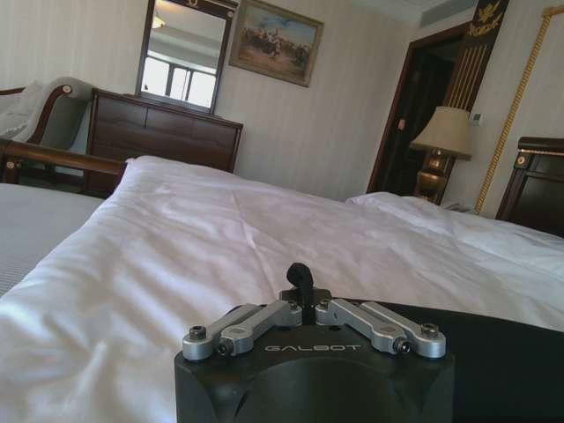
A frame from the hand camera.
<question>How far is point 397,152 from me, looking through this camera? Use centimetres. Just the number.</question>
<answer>369.9</answer>
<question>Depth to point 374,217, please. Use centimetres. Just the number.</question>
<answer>133.4</answer>
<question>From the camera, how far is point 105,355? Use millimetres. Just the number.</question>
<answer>286</answer>
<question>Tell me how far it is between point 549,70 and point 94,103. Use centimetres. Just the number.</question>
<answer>307.4</answer>
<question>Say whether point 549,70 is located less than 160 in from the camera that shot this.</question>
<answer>yes</answer>
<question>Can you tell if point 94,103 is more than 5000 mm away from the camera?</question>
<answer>no</answer>
